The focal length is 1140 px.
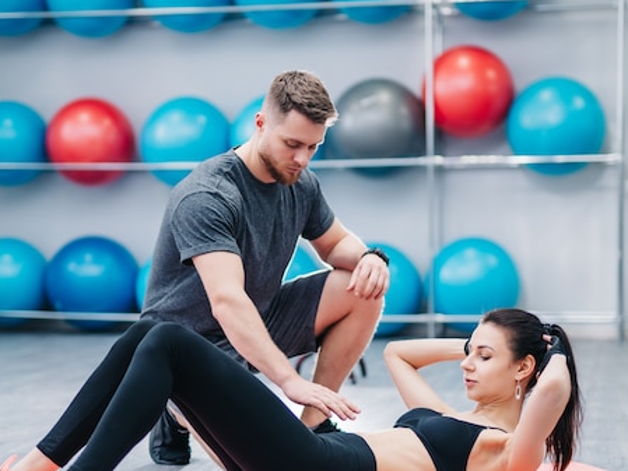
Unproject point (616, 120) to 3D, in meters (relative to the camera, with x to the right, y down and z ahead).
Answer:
(1.73, -0.66, 6.61)

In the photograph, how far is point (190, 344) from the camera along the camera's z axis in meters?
2.05

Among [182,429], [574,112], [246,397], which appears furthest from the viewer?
[574,112]

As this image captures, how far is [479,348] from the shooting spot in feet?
7.47

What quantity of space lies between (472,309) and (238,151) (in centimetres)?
352

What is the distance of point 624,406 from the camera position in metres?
4.07

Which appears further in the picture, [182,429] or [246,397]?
[182,429]

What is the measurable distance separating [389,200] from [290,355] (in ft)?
12.9

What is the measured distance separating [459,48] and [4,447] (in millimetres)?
3919

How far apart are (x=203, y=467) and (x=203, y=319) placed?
0.45 metres

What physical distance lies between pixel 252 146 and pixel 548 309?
168 inches

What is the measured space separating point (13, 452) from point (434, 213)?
3.98 meters

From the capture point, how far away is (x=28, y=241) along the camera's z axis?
288 inches

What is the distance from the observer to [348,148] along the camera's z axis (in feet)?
20.6

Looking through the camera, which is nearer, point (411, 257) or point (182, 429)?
point (182, 429)

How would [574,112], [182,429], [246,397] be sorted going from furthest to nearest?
[574,112]
[182,429]
[246,397]

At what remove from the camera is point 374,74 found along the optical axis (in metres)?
6.87

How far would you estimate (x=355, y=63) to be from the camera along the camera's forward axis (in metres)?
6.90

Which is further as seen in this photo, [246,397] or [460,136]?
[460,136]

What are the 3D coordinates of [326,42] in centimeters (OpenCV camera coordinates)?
(8, -117, 693)

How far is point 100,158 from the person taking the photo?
665 cm

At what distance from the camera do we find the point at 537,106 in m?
6.15

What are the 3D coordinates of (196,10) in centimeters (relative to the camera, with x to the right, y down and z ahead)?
(-68, -130, 656)
